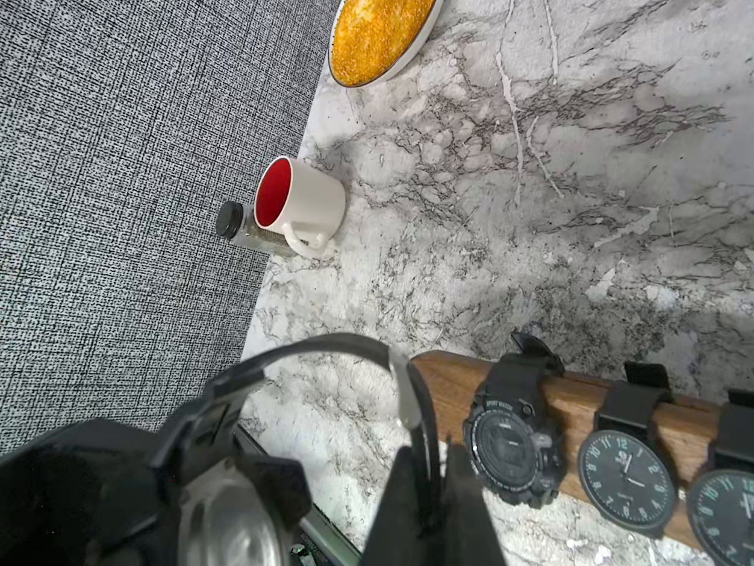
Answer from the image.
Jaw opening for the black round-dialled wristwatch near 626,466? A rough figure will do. 4 centimeters
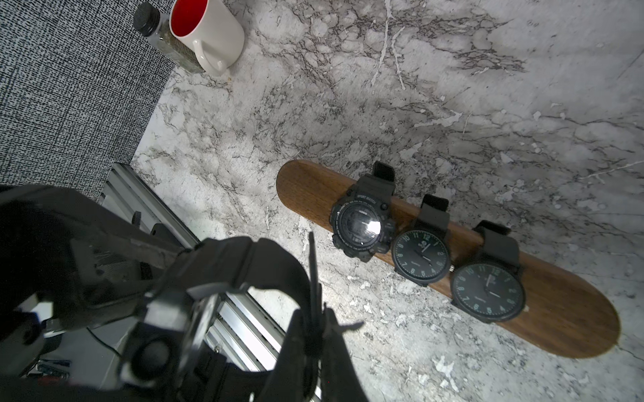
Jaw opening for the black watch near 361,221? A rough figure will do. 5 centimeters
